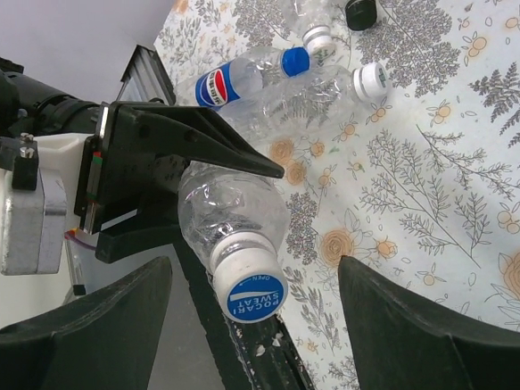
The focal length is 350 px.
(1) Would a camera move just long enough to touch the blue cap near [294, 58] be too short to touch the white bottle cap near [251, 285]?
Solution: no
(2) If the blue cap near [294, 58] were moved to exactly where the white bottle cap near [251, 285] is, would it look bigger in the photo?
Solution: yes
